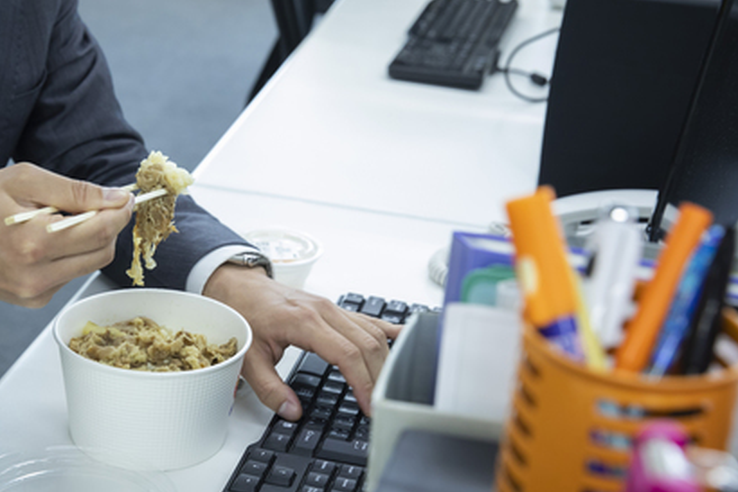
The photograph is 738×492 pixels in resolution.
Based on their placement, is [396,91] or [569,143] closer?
[569,143]

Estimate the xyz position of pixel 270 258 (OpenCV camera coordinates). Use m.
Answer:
(-0.11, 0.01, 1.16)

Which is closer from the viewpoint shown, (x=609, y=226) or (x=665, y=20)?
(x=609, y=226)

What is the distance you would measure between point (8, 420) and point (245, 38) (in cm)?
403

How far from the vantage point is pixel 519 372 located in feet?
1.40

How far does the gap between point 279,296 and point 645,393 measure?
2.15ft

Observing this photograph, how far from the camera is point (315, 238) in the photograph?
4.14ft

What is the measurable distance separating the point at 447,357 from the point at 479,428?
41mm

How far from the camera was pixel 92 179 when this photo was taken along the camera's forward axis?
1294 mm

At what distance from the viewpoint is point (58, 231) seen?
0.84 meters

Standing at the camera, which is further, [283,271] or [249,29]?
[249,29]

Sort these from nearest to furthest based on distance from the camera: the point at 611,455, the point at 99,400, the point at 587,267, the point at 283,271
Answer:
the point at 611,455
the point at 587,267
the point at 99,400
the point at 283,271

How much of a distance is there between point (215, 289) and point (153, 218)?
0.11 metres

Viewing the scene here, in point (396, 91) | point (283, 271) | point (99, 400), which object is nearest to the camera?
point (99, 400)

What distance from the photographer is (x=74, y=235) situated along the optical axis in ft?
2.78

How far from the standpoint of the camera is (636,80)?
4.57 feet

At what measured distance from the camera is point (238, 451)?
88cm

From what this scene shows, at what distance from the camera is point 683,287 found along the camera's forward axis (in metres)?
0.43

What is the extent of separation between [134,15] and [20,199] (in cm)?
429

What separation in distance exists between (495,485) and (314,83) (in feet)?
4.70

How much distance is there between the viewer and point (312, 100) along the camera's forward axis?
178 cm

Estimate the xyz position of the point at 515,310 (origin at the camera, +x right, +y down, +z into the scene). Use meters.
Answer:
(0.07, 0.03, 0.49)

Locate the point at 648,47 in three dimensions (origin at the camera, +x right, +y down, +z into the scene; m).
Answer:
(0.37, -0.26, 1.37)
